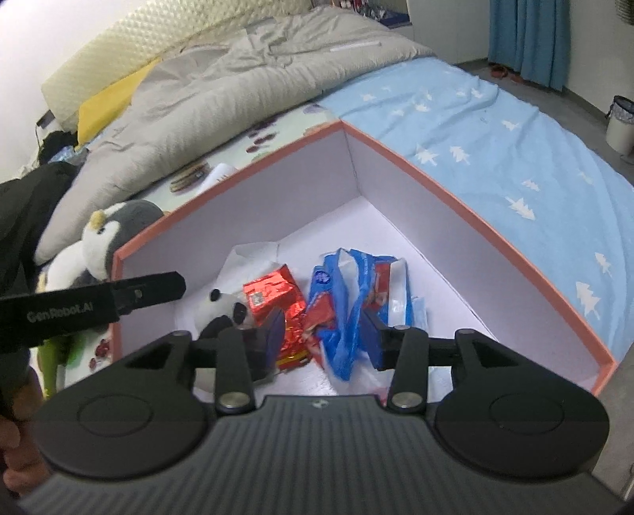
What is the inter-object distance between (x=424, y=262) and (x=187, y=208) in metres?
0.263

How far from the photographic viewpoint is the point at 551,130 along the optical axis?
1.270ft

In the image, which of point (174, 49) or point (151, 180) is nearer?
point (151, 180)

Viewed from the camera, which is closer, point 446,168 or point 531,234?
point 531,234

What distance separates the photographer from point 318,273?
297mm

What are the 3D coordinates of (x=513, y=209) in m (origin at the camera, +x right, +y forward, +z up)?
(0.242, 0.315, 0.046)

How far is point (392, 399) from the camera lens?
57mm

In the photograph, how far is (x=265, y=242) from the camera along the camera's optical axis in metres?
0.373

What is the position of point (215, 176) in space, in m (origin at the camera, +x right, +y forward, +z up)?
(-0.164, 0.426, 0.106)

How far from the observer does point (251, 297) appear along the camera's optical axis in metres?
0.304

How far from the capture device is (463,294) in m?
0.260

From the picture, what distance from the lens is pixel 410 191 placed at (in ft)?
0.840

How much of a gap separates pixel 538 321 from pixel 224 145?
617 millimetres

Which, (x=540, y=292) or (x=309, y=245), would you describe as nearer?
(x=540, y=292)

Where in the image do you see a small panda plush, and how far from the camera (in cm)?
[224,313], 26.9 cm

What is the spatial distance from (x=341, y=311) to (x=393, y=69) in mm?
656

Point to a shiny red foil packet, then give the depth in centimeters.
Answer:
(274, 297), 30.0 centimeters

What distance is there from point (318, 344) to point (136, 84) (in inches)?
68.91

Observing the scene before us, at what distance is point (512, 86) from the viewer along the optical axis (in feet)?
4.790
